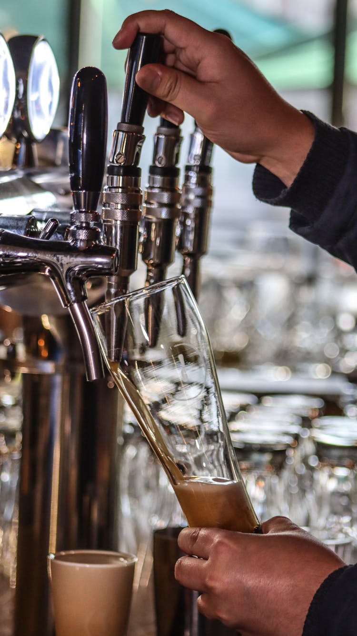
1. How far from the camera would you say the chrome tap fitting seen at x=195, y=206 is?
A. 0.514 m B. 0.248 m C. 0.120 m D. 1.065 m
D. 1.065 m
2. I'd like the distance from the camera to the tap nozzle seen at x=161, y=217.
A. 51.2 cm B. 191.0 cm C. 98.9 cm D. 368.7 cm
C. 98.9 cm
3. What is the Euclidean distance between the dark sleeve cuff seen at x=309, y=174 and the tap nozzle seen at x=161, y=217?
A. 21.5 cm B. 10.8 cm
A. 21.5 cm
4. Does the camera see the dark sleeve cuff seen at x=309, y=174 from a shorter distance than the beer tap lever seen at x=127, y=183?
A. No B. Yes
A. No
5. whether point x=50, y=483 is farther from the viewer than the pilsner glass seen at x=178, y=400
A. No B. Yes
B. Yes
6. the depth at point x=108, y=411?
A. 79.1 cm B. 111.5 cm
B. 111.5 cm
